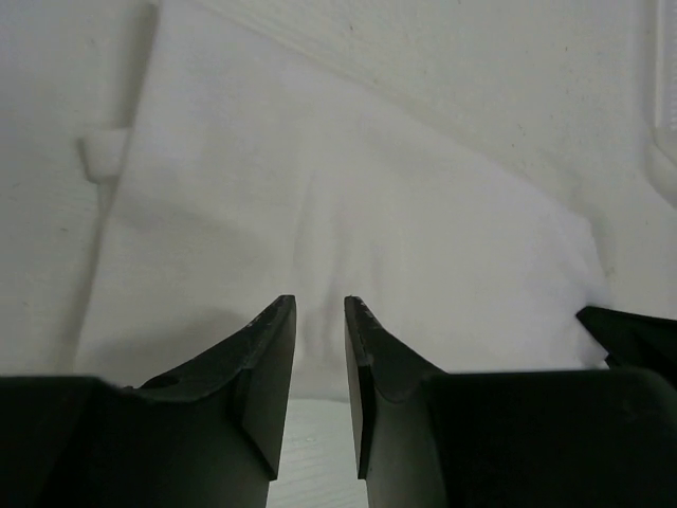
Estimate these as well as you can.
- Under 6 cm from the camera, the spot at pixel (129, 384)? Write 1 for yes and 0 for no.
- 0
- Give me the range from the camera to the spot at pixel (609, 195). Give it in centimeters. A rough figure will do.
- 44 cm
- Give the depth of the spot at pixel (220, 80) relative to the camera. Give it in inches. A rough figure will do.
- 7 in
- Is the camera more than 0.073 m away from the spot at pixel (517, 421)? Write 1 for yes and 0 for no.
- 0
